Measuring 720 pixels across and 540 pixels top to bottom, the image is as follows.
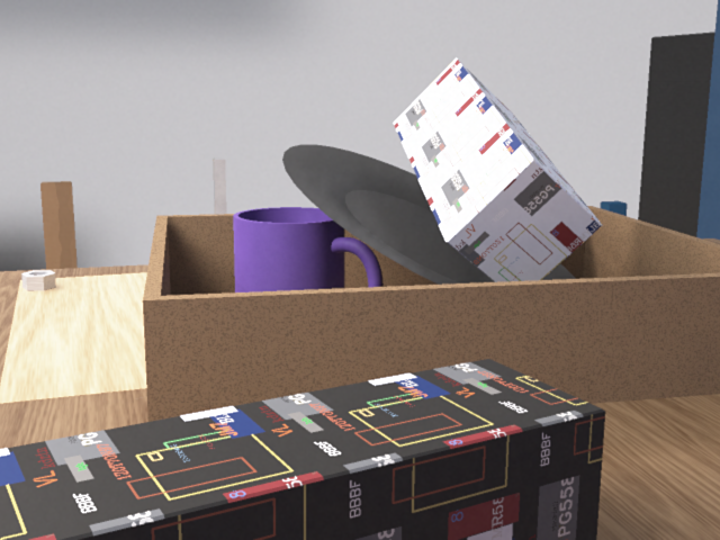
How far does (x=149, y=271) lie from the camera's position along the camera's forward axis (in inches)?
20.53

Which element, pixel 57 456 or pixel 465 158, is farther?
pixel 465 158

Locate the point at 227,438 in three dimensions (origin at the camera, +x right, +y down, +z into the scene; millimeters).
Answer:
(-44, 56, 290)

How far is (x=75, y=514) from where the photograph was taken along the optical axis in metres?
0.239

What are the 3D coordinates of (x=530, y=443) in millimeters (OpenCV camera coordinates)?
(59, 61, 302)

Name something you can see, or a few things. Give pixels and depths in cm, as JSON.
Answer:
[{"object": "nut", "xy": [38, 280], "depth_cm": 78.7}, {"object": "box", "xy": [491, 181], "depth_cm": 54.0}]

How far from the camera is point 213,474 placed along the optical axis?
0.264 metres

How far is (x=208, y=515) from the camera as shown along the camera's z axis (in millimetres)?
245

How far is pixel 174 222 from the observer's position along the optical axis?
0.735 meters

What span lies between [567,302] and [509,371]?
0.514ft

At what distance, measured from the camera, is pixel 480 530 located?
0.298 meters

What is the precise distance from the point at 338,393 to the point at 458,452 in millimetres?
63

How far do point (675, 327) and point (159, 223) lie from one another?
40.1 cm

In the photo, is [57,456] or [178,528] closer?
[178,528]

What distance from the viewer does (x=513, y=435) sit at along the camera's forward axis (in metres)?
0.297

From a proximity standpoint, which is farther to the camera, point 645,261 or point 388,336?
point 645,261

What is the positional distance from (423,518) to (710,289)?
12.20 inches

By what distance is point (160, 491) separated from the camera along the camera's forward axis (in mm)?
253
